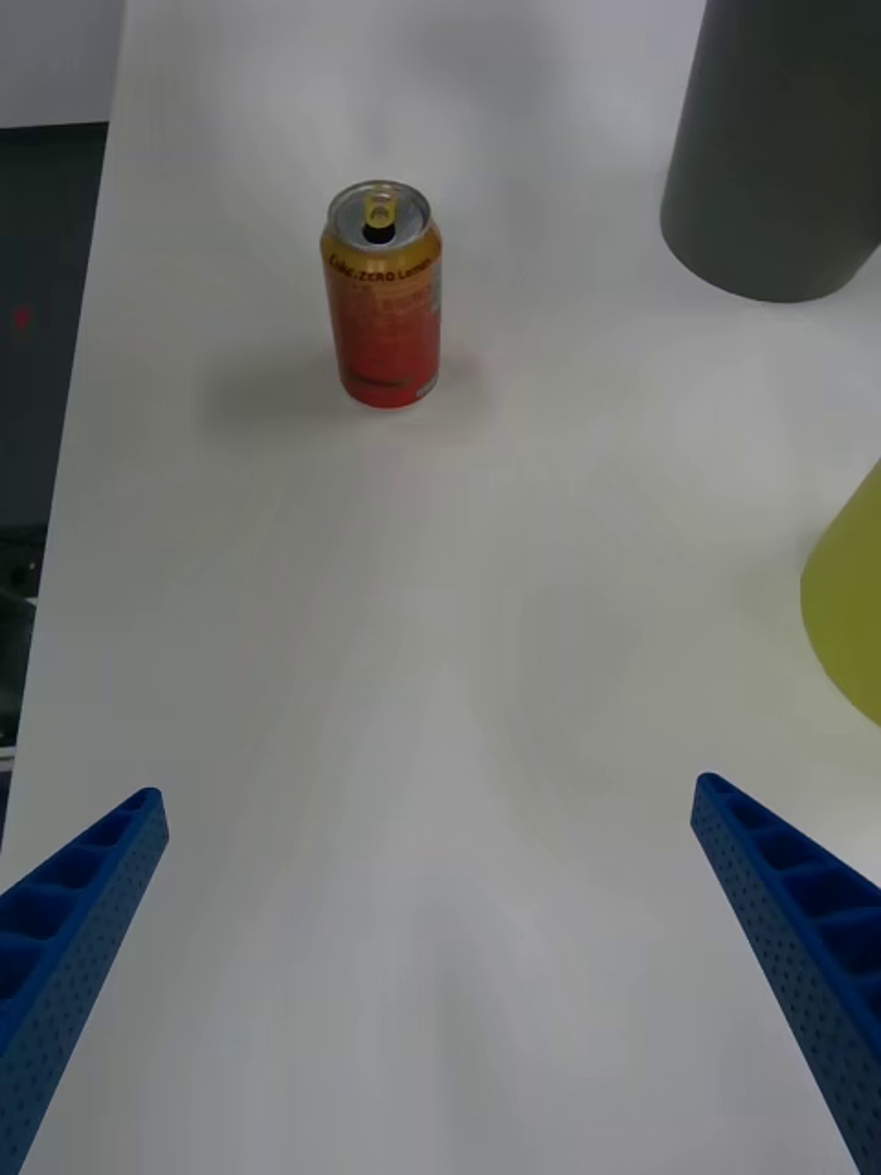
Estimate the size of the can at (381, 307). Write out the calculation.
Actual size ~ 12.7 cm
Edge pixels: (381, 182), (381, 408)
Size in pixels = 408 - 182 = 226 px
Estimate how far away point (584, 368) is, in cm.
49.3
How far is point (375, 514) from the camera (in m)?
0.434
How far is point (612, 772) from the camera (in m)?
0.371
